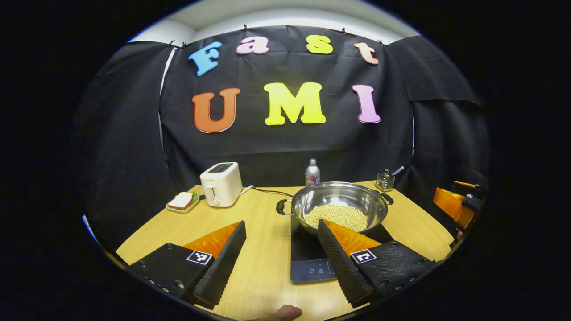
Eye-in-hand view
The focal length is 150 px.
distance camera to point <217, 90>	27 inches.
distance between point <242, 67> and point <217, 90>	9 inches.
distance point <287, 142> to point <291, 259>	26 inches.
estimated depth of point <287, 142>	31 inches.
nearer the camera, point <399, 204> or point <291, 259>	Point <291, 259>.
